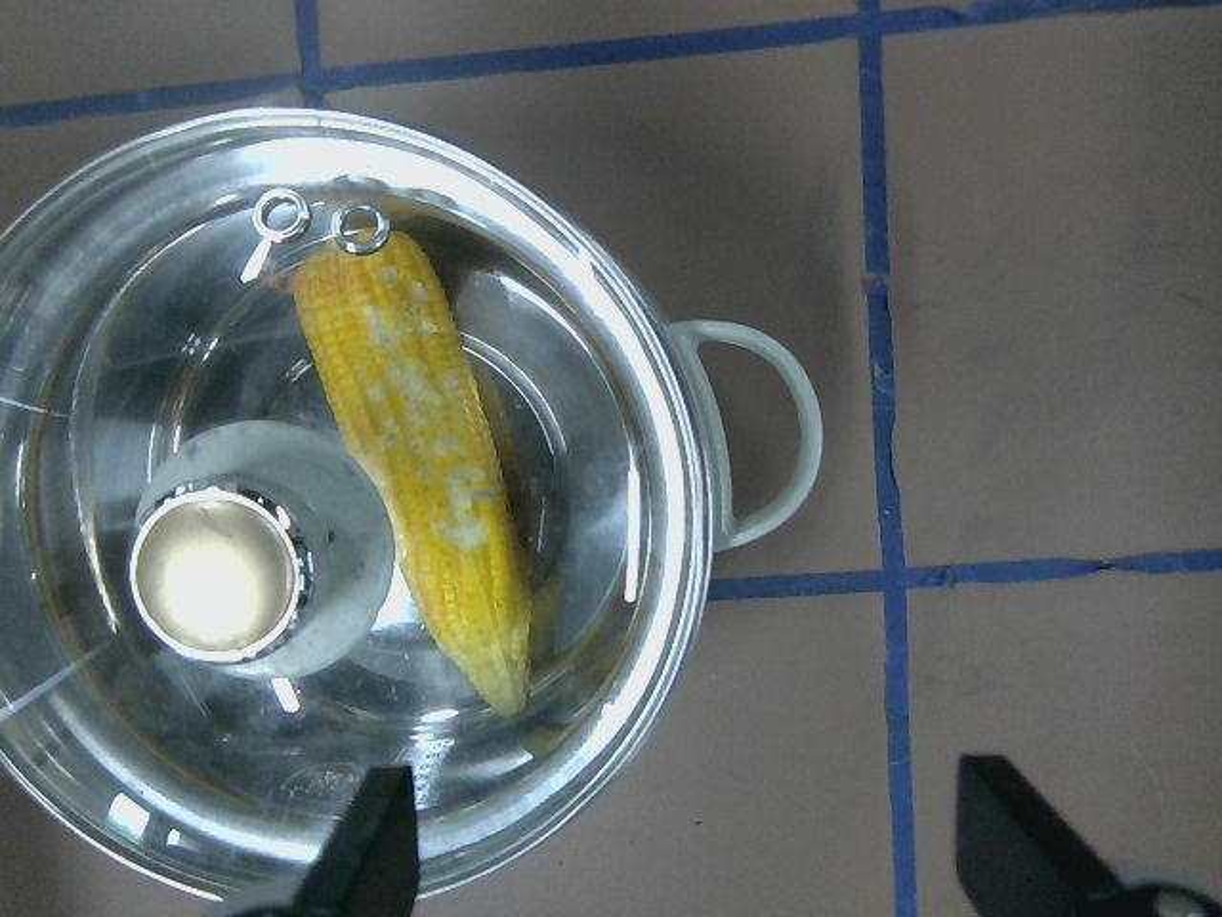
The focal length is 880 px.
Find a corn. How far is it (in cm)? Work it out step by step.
Location: (375, 316)
Edges: (353, 255), (517, 711)
Size in pixels = √((517 − 353)² + (711 − 255)²) = 485 px
Actual size ≈ 17.5 cm
Distance = focal length × actual size ÷ size in pixels = 880 × 17.5 ÷ 485 = 31.8 cm
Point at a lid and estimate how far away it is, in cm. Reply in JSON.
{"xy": [201, 740], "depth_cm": 30.9}
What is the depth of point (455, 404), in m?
0.31
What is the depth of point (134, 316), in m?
0.30
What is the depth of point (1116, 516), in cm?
38.3
